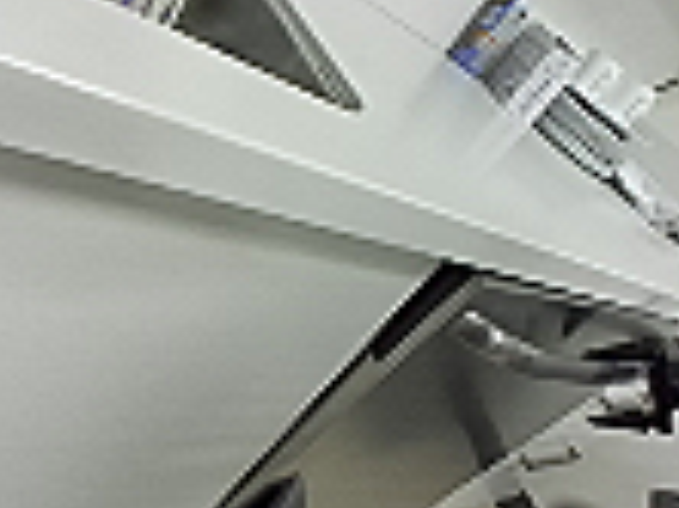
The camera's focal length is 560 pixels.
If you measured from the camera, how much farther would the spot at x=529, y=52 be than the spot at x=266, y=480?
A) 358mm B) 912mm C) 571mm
A)
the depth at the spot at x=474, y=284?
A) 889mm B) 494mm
B)
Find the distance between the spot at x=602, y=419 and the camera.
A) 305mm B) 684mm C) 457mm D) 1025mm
B)
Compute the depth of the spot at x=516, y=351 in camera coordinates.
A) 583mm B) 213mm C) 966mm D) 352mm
A)
